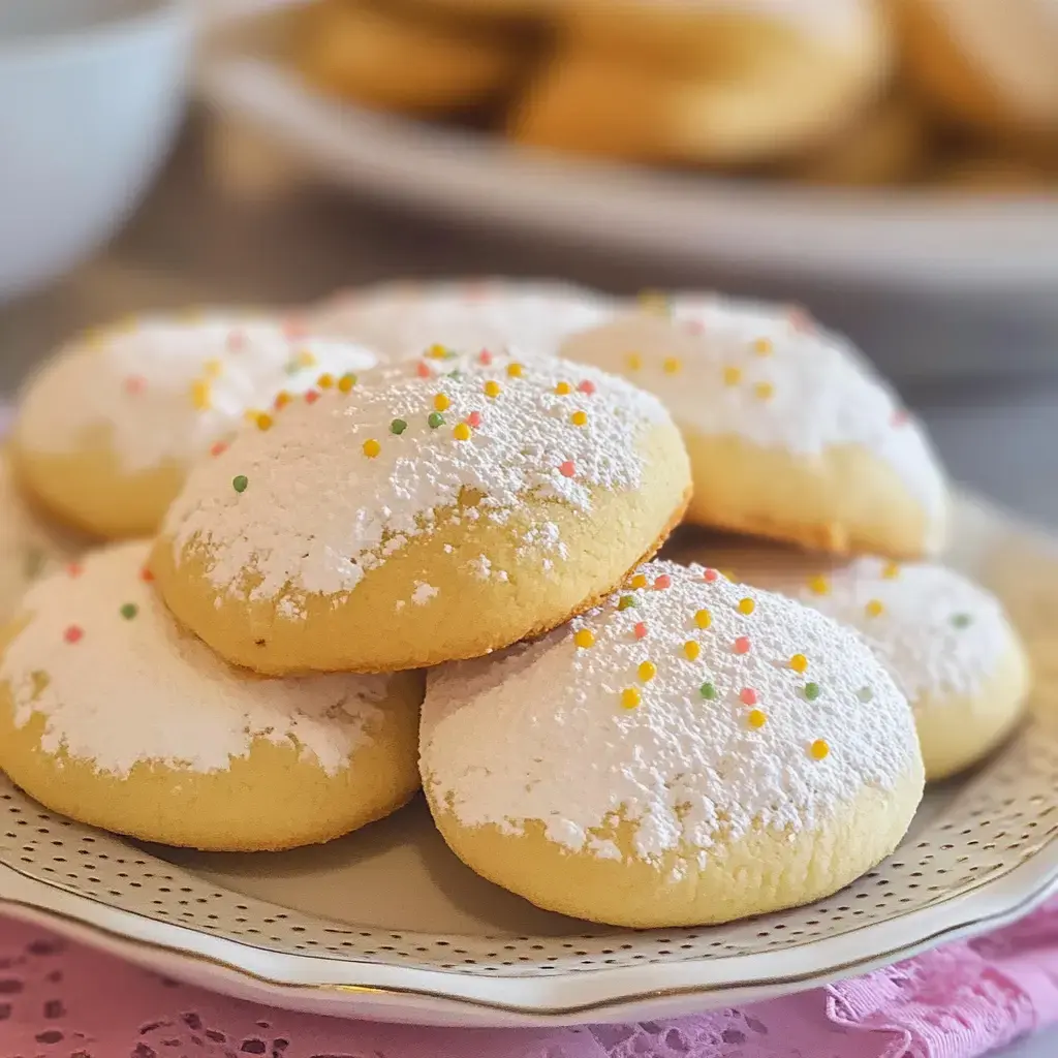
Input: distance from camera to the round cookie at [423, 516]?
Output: roughly 7.5 inches
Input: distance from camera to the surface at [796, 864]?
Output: roughly 7.2 inches
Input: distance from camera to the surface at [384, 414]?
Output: roughly 7.8 inches
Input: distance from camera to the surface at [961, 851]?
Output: roughly 7.6 inches
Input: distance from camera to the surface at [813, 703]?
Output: roughly 7.5 inches
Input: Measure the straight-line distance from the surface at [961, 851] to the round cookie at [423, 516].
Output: roughly 2.5 inches
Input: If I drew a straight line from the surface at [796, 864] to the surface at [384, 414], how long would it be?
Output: roughly 2.4 inches
